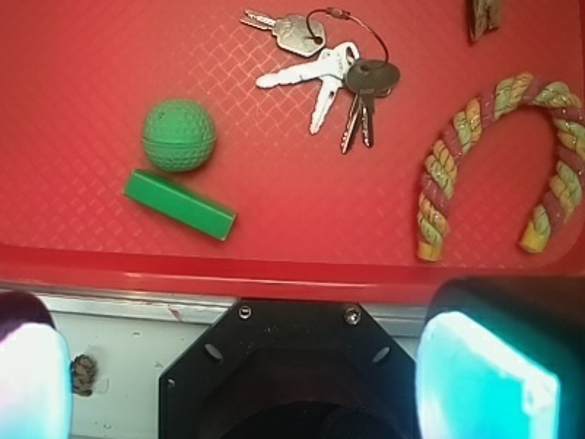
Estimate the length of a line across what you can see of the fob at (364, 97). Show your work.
Actual size: about 6.5 cm
Endpoints: (343, 152), (379, 60)
Apparent size = sqrt((379 - 343)^2 + (152 - 60)^2) = 99 px
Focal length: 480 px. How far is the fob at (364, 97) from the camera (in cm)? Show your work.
Distance = focal length * actual size / apparent size = 480 * 6.5 / 99 = 31.5 cm
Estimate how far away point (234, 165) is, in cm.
31.6
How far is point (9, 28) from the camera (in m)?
0.328
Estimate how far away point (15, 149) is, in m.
0.321
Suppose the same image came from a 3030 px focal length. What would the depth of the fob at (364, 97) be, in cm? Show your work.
Distance = focal length * actual size / apparent size = 3030 * 6.5 / 99 = 198.9 cm
